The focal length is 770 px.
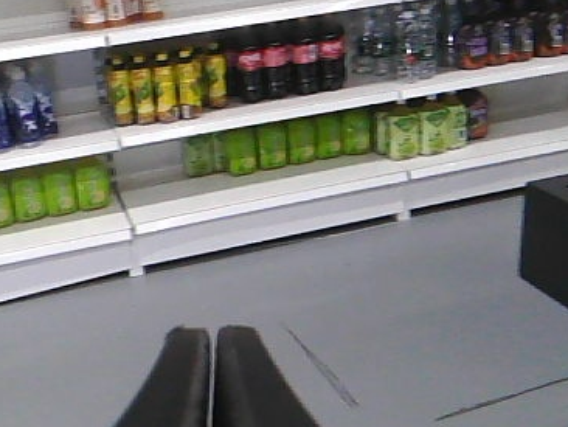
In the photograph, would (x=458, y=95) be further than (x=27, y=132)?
Yes

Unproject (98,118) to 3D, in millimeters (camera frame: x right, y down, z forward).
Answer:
(-568, -290, 2301)

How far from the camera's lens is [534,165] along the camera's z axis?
2609 millimetres

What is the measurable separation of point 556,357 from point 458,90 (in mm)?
1069

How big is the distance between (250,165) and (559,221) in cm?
177.4

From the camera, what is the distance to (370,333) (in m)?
1.97

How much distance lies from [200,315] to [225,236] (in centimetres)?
36.9

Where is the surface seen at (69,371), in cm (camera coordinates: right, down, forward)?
(-51.3, 37.9, 180.8)

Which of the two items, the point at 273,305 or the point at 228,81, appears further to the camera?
the point at 228,81

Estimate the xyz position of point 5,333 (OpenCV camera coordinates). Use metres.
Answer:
(-0.737, 0.318, 1.989)

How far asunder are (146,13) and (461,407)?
4.275 ft

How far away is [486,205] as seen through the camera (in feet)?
8.29

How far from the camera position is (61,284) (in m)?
2.17

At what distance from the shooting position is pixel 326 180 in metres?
2.41

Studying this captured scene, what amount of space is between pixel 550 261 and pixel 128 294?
5.158 feet

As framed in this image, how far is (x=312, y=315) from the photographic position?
2.04 meters

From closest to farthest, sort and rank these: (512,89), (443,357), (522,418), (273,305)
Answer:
(522,418) → (443,357) → (273,305) → (512,89)

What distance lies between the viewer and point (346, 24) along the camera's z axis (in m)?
2.59

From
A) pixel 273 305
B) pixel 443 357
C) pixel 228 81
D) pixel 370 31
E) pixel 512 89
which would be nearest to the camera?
pixel 443 357

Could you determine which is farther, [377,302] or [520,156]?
[520,156]

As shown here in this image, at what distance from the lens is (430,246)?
236.0cm

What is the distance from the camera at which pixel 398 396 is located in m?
1.75

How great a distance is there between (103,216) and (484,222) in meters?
1.15
